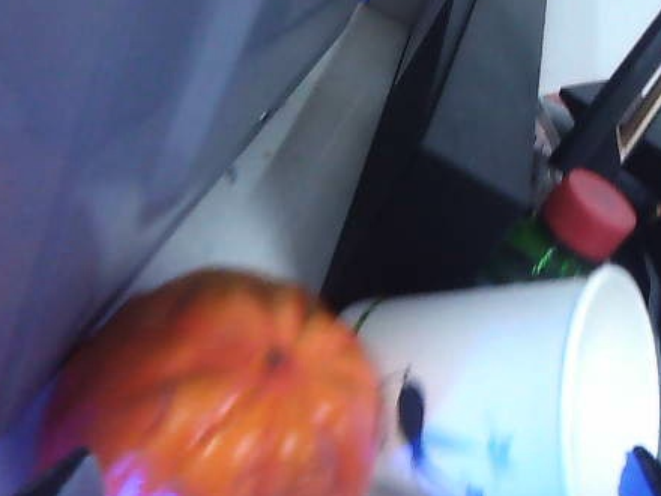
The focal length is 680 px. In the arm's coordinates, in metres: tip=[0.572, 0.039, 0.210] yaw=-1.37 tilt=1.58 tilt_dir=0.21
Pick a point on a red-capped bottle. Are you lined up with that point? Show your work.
Red-capped bottle: pixel (591, 212)
Going straight down, the gripper lands: below the image
Gap right in the image ≈ 0.070 m
Gap up in the image ≈ 0.124 m
Image right, in the arm's axes = (cos(yaw), sin(yaw)) = (cos(-1.37), sin(-1.37)) = (0.199, -0.980)
Image up, in the arm's axes = (-sin(yaw), cos(yaw)) = (0.980, 0.199)
Move = gap right · image right + gap up · image up = 0.070 · (0.199, -0.980) + 0.124 · (0.980, 0.199) = (0.135, -0.044) m
New position = tip + move = (0.572, 0.039) + (0.135, -0.044) = (0.707, -0.005) m
Distance to move = √(0.135² + (-0.044)²) = 0.142 m
Lined up (within 0.02 m)? 0.142 ≥ 0.02, so no
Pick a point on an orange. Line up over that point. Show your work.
Orange: pixel (224, 409)
Going straight down, the gripper lands: below the image
Gap right in the image ≈ -0.016 m
Gap up in the image ≈ 0.030 m
Image right, in the arm's axes = (cos(yaw), sin(yaw)) = (cos(-1.37), sin(-1.37)) = (0.199, -0.980)
Image up, in the arm's axes = (-sin(yaw), cos(yaw)) = (0.980, 0.199)
Move = gap right · image right + gap up · image up = -0.016 · (0.199, -0.980) + 0.030 · (0.980, 0.199) = (0.026, 0.022) m
New position = tip + move = (0.572, 0.039) + (0.026, 0.022) = (0.598, 0.061) m
Distance to move = √(0.026² + 0.022²) = 0.034 m
Lined up to begin with (within 0.02 m)? 0.034 ≥ 0.02, so no
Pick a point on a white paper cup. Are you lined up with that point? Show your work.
White paper cup: pixel (523, 403)
Going straight down, the gripper lands: below the image
Gap right in the image ≈ 0.048 m
Gap up in the image ≈ 0.049 m
Image right, in the arm's axes = (cos(yaw), sin(yaw)) = (cos(-1.37), sin(-1.37)) = (0.199, -0.980)
Image up, in the arm's axes = (-sin(yaw), cos(yaw)) = (0.980, 0.199)
Move = gap right · image right + gap up · image up = 0.048 · (0.199, -0.980) + 0.049 · (0.980, 0.199) = (0.058, -0.037) m
New position = tip + move = (0.572, 0.039) + (0.058, -0.037) = (0.630, 0.002) m
Distance to move = √(0.058² + (-0.037)²) = 0.069 m
Lined up (within 0.02 m)? 0.069 ≥ 0.02, so no
